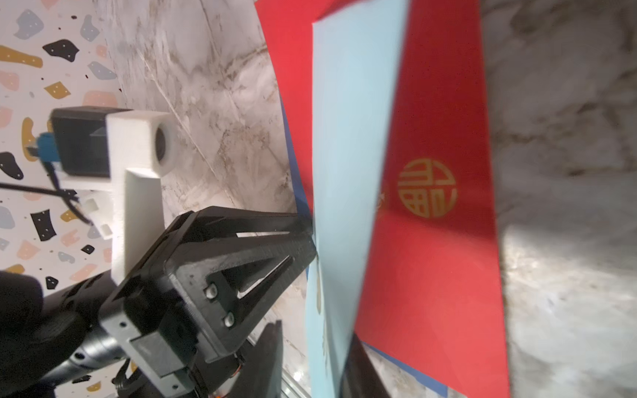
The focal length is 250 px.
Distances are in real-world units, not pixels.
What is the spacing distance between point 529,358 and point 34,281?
253mm

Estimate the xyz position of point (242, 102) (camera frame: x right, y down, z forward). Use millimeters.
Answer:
(-60, -71, 192)

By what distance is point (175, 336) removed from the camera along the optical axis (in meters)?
0.125

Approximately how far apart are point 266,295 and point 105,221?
0.324 feet

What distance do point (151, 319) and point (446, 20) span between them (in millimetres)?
176

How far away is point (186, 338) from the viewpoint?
13.2cm

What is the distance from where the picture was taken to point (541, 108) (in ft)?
0.276

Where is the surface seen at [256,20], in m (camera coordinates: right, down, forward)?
(-0.040, -0.106, 0.154)

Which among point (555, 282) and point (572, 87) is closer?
point (572, 87)

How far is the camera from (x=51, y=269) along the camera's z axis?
44.9 cm

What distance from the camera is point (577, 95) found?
7.8cm

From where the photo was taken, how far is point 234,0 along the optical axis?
162 millimetres

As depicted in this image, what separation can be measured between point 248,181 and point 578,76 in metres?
0.207

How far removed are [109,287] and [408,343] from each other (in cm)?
18.1

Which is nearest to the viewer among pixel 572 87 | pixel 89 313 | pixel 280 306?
pixel 572 87

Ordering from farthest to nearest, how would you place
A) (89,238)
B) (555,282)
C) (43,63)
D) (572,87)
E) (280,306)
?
(89,238), (43,63), (280,306), (555,282), (572,87)

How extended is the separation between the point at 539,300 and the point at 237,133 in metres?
0.212

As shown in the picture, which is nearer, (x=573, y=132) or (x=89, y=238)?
(x=573, y=132)

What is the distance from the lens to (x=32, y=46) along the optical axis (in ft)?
1.232

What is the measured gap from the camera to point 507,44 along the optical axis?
0.084m

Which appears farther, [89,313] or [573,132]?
[89,313]

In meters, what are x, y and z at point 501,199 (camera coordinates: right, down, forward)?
(0.071, 0.000, 0.100)

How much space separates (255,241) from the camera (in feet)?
0.458
